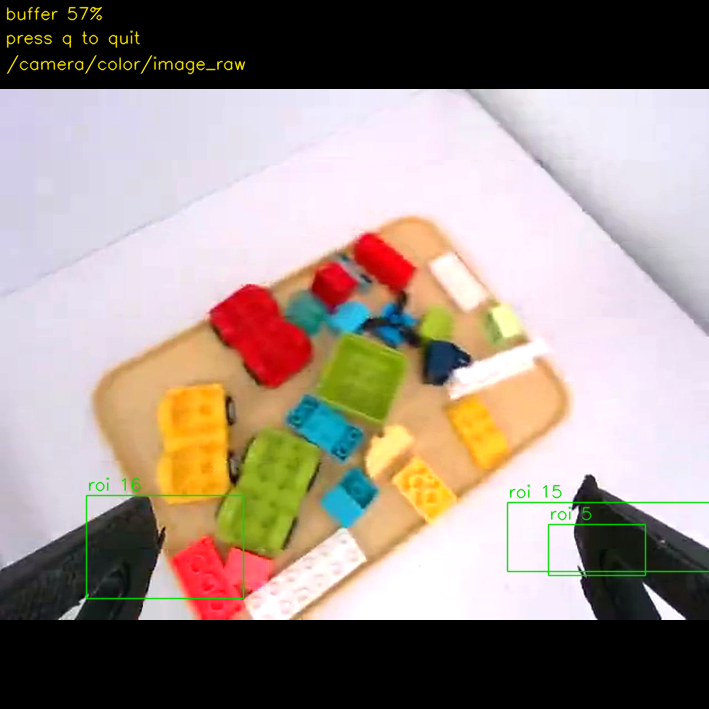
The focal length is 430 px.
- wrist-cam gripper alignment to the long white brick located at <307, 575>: Left 4.6 centimetres, then down 23.2 centimetres.
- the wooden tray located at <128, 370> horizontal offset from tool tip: Left 21.6 centimetres.
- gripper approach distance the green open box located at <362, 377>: 27.0 centimetres.
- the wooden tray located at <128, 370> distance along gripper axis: 27.7 centimetres.
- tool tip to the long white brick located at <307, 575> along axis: 16.1 centimetres.
